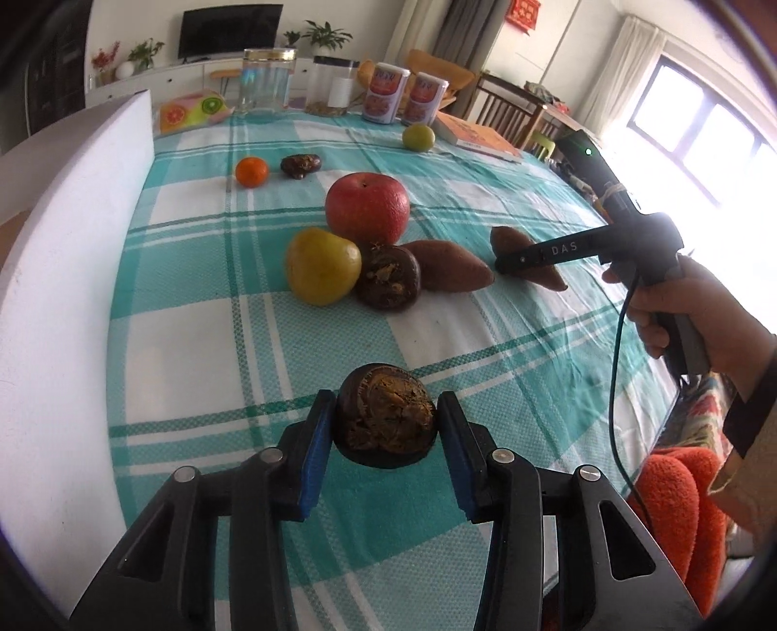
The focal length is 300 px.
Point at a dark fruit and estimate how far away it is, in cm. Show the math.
Pixel: (384, 415)
Opposite edges: (336, 407), (434, 425)
Apparent span = sqrt((434 - 336)^2 + (425 - 407)^2) = 100 px
Actual span: about 3.6 cm
Depth = focal length * actual span / apparent span = 300 * 3.6 / 100 = 10.8 cm
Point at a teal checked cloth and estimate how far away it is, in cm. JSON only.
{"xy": [217, 358], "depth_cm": 15.4}
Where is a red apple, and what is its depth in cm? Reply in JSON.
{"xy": [368, 207], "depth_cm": 19.4}
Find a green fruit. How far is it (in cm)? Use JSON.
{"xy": [419, 137], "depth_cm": 39.3}
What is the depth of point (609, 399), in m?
0.221
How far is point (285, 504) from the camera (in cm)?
6.0
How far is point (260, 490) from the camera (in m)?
0.059
